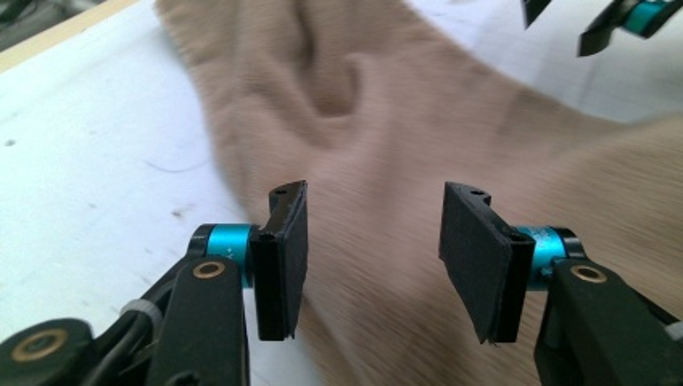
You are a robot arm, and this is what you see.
The cloth at 419,145 lies at roughly 9.4 in from the camera.
The camera is separated from the surface at 268,145 by 8.8 in.
In this photo, of the surface at 379,311 and the surface at 126,100, the more distant one is the surface at 126,100.
From the camera's viewpoint, the farther of the surface at 495,78 and the surface at 247,140 is the surface at 495,78.
